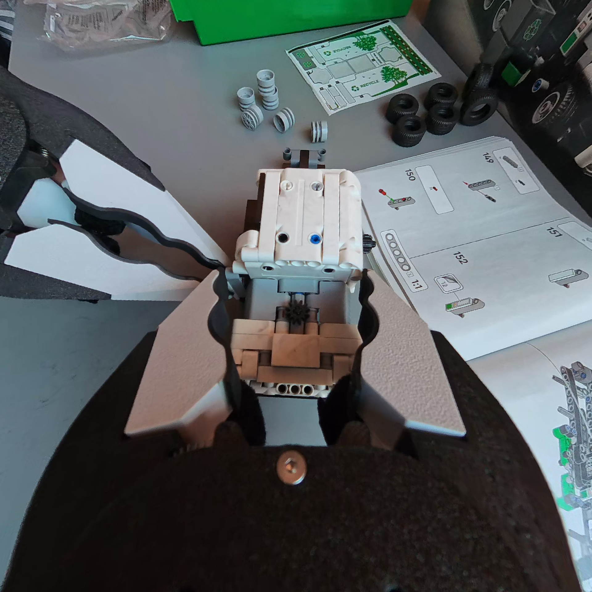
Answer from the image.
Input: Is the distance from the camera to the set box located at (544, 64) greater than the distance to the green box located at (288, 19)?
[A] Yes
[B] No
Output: B
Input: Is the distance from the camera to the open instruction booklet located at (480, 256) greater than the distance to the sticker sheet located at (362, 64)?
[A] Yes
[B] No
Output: B
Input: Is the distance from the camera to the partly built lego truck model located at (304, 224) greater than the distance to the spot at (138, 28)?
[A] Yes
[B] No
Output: B
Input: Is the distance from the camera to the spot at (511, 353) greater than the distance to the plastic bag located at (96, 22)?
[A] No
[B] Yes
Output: A
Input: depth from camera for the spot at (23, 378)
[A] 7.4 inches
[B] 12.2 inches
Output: A
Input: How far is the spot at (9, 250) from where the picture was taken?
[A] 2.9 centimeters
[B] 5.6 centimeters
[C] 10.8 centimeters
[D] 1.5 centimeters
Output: C
